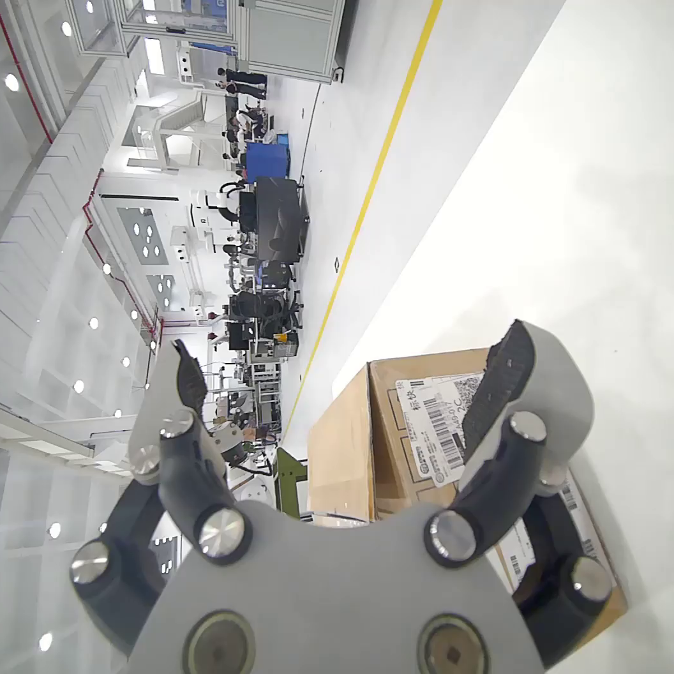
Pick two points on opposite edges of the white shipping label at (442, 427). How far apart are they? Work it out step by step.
Real size ≈ 8.5 cm
Opposite edges: (438, 376), (447, 485)
Apparent size = sqrt((447 - 438)^2 + (485 - 376)^2) = 109 px
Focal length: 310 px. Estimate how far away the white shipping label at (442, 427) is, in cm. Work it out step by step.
Distance = focal length * real size / apparent size = 310 * 8.5 / 109 = 24.2 cm
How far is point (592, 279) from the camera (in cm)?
22.1
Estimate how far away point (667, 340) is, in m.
0.177
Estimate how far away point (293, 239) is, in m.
3.906
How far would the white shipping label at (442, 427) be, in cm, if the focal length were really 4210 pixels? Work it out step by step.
Distance = focal length * real size / apparent size = 4210 * 8.5 / 109 = 328.3 cm
